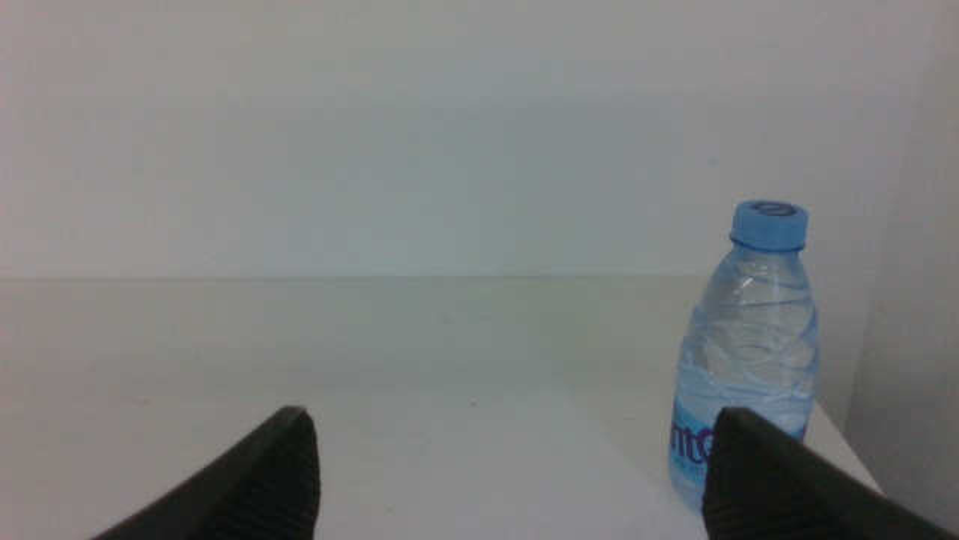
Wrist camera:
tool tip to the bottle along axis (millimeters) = 183
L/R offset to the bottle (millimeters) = 119 to the right
